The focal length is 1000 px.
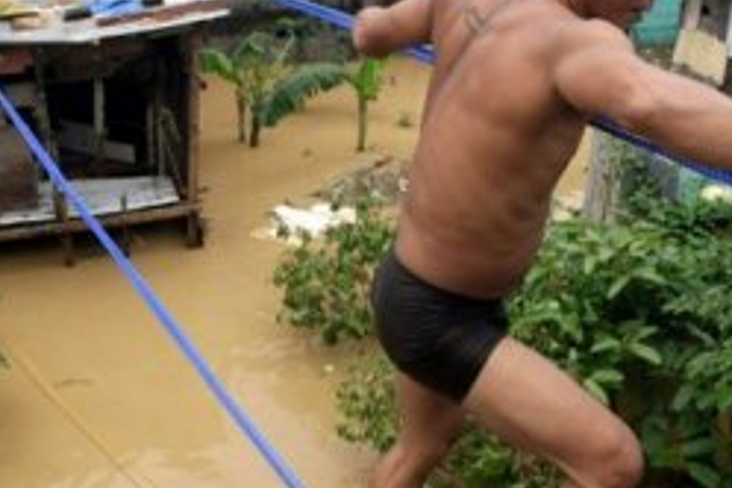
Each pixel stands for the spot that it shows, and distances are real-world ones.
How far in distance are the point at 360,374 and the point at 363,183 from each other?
4107 mm

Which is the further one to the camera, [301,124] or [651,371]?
[301,124]

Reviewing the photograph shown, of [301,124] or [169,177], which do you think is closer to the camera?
[169,177]

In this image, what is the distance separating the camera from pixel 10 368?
8.02 meters

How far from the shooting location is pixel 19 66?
884 centimetres

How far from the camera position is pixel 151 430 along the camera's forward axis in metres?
7.52

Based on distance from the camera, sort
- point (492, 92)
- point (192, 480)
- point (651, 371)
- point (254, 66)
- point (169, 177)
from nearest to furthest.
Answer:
point (492, 92) → point (651, 371) → point (192, 480) → point (169, 177) → point (254, 66)

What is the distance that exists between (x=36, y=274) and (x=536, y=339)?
552 cm

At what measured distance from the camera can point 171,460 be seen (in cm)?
722

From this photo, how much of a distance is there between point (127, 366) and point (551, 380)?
6435 millimetres

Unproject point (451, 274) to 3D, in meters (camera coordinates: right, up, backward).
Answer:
(0.20, -0.07, -2.33)

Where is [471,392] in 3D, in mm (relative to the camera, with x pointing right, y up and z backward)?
(250, -351, -2382)

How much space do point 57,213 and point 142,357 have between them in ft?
6.21

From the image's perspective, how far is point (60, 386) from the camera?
7.91 m

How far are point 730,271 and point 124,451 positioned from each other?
4438 millimetres

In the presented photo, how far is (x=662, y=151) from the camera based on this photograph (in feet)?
6.29

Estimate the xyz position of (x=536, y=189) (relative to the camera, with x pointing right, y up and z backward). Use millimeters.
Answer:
(373, 120, -2195)

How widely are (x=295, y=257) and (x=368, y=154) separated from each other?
407 centimetres

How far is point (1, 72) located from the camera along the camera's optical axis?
29.1ft

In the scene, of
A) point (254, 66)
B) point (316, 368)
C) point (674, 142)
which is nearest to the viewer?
point (674, 142)

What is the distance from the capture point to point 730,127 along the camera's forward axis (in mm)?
1757

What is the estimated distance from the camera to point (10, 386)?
785 centimetres

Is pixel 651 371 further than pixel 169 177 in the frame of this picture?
No
